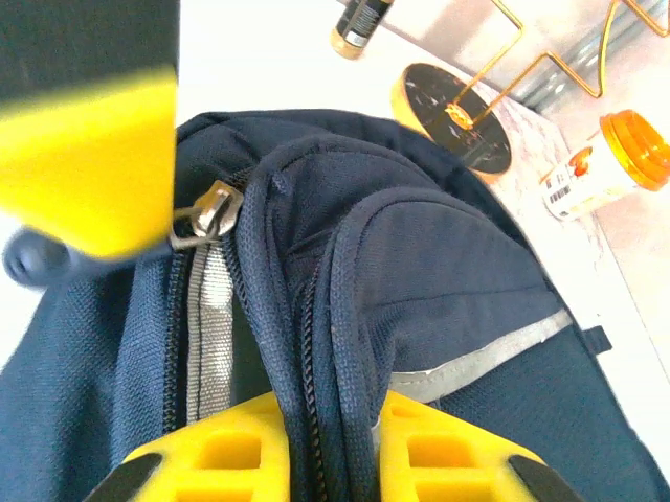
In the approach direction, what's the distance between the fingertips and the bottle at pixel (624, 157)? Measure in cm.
34.6 cm
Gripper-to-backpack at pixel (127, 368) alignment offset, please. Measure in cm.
left: 4.6 cm and up: 1.2 cm
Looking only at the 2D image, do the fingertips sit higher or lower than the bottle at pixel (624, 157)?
lower
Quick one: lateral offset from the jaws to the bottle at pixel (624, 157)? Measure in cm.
right: 28.6 cm
